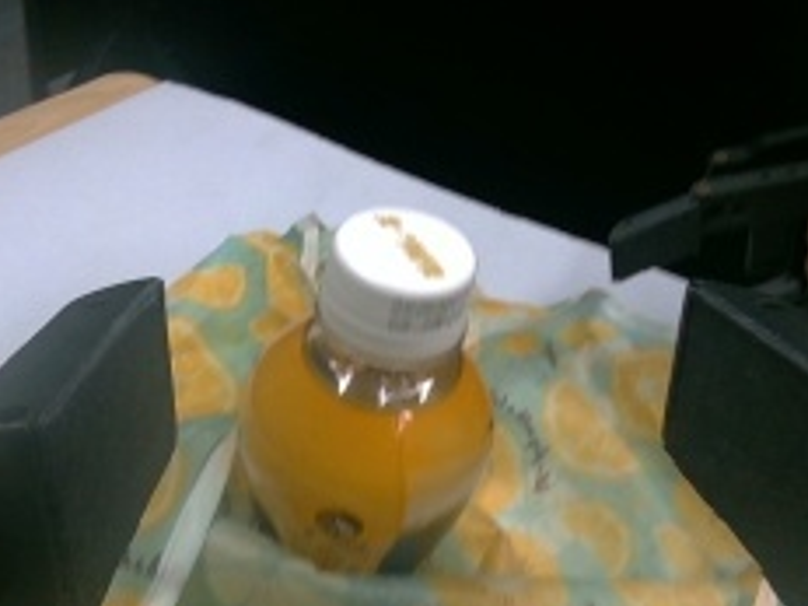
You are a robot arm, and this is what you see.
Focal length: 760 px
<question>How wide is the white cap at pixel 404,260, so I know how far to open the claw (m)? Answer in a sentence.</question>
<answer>The white cap at pixel 404,260 measures 0.029 metres across.</answer>
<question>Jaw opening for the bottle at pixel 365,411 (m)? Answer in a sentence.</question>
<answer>Edge to edge, the bottle at pixel 365,411 spans 0.052 metres.</answer>
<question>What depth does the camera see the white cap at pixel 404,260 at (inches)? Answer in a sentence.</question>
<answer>The range from the camera to the white cap at pixel 404,260 is 5.8 inches.</answer>
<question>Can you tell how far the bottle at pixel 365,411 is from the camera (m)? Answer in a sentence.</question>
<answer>The distance from the camera to the bottle at pixel 365,411 is 0.157 metres.</answer>
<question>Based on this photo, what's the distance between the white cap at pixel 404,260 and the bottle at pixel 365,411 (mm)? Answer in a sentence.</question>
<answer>As the crow flies, the white cap at pixel 404,260 to the bottle at pixel 365,411 is 33 millimetres.</answer>
